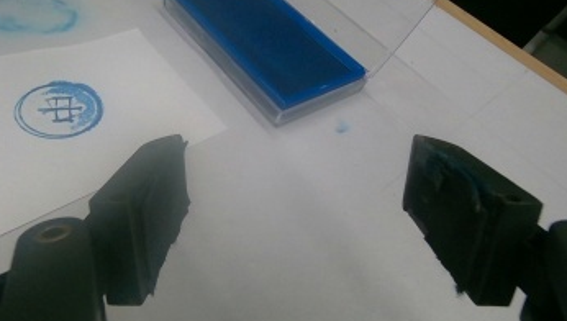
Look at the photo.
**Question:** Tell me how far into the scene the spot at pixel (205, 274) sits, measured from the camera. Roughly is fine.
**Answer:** about 0.15 meters

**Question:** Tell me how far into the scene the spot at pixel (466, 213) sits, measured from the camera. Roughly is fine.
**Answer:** about 0.08 meters

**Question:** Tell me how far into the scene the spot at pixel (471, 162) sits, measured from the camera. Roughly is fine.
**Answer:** about 0.08 meters

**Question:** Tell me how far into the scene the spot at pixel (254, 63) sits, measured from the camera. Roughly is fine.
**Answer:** about 0.22 meters

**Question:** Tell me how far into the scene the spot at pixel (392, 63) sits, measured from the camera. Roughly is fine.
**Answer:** about 0.30 meters

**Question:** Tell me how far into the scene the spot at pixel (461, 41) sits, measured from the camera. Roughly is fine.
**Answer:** about 0.37 meters

